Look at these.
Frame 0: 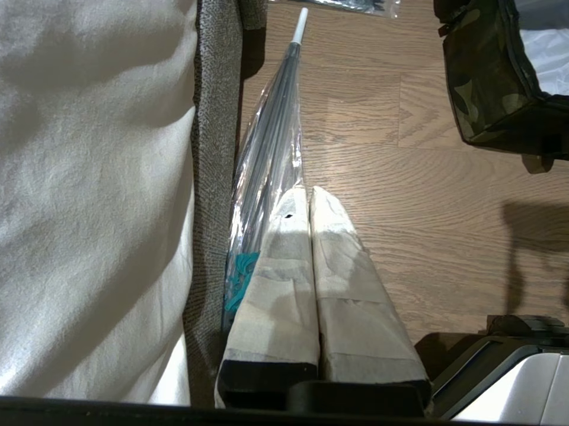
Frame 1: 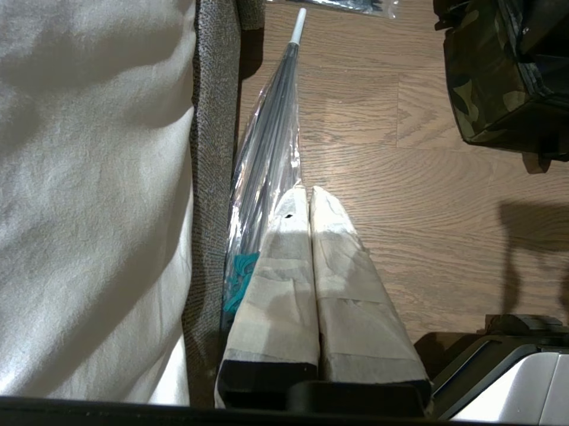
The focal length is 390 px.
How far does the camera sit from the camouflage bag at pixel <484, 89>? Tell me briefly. I'd say 574 mm.
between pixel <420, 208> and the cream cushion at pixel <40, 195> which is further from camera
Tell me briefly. I'd go with pixel <420, 208>.
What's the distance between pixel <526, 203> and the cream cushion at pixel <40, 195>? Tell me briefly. I'd say 701 mm.
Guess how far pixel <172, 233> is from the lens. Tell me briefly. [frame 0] Approximately 251 mm.
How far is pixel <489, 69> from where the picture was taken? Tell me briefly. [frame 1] About 552 mm.
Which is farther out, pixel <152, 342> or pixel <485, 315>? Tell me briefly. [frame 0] Probably pixel <485, 315>.
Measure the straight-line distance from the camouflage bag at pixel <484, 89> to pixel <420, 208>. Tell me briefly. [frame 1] About 198 mm apart.
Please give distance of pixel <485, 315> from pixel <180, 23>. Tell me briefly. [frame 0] ~606 mm
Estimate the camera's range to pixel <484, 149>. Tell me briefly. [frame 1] I'd estimate 650 mm.
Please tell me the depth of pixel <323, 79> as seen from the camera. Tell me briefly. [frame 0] That's 665 mm.
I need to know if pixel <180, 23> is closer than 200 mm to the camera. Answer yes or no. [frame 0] no
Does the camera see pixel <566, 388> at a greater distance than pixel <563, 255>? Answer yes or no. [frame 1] no
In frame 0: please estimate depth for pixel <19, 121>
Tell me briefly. I'd say 121 mm.
